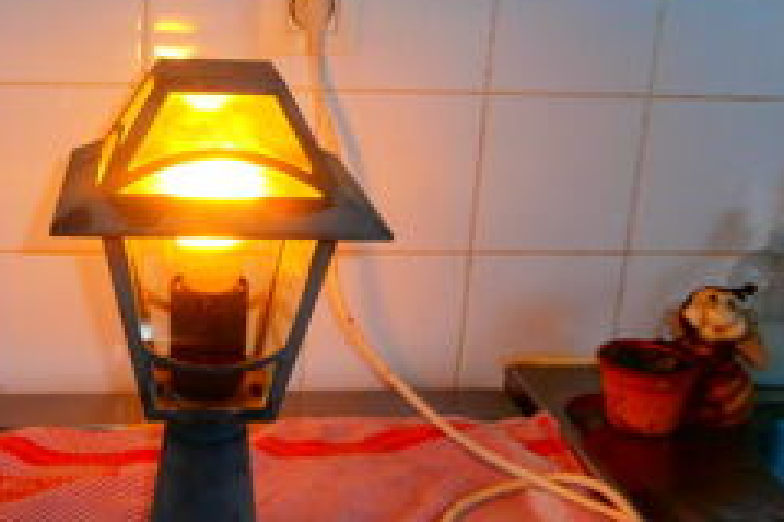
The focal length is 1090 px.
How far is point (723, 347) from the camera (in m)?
0.920
